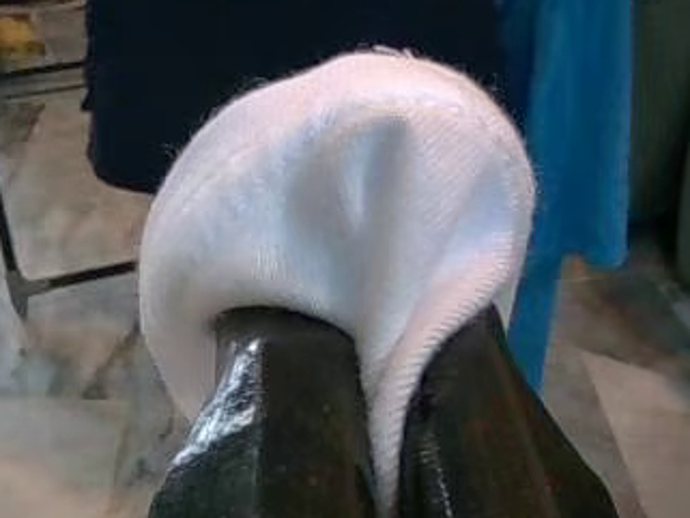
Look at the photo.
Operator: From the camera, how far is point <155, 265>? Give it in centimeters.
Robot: roughly 9.1 cm
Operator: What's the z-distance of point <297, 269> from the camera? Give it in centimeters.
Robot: roughly 7.7 cm
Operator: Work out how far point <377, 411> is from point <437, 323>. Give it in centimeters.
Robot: roughly 0.9 cm
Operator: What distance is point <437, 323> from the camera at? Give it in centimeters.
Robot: roughly 7.5 cm
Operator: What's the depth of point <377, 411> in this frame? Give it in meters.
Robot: roughly 0.072 m
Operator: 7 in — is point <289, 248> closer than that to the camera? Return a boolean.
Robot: true
